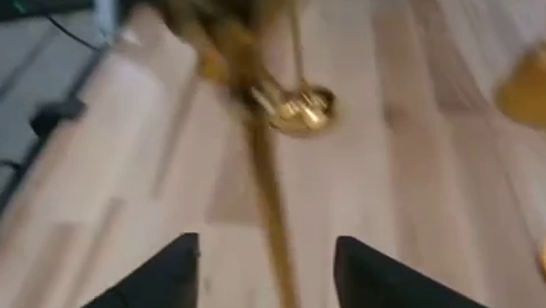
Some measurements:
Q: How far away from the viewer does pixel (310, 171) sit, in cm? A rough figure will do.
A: ~34 centimetres
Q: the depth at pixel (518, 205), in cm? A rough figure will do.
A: ~29 centimetres
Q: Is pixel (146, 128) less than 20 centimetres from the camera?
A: Nope
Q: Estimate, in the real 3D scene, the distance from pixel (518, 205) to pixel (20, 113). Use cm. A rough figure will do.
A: ~49 centimetres
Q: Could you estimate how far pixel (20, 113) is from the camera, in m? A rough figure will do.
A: ~0.47 metres
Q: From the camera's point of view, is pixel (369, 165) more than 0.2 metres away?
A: Yep
